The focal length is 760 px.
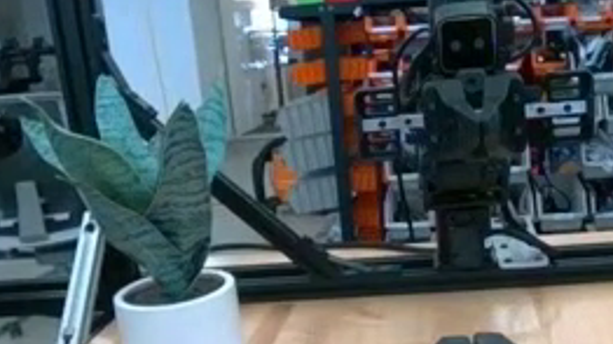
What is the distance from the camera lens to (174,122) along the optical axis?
0.54 m

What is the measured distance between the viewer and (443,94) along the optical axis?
0.56 meters

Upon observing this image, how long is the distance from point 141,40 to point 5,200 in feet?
6.81

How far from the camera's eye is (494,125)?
1.800 feet

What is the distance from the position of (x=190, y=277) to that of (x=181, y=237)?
3.8 centimetres

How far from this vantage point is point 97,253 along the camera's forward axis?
2.429 feet

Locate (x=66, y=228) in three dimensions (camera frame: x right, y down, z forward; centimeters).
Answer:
(-99.2, 24.4, 330.8)

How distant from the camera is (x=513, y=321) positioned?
64.5cm

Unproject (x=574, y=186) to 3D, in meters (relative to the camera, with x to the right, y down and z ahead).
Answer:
(0.841, 0.044, 2.308)

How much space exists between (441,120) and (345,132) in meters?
2.18

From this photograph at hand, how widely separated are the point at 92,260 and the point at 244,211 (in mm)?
149

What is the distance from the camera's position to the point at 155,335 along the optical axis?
573mm

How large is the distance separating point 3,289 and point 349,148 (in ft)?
6.41

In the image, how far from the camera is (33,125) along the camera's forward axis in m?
0.57

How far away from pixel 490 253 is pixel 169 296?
329 millimetres

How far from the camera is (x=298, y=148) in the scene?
2.94 m

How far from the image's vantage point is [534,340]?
59.9 centimetres

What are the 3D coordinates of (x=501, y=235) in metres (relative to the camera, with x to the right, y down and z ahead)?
(0.204, 0.066, 0.773)
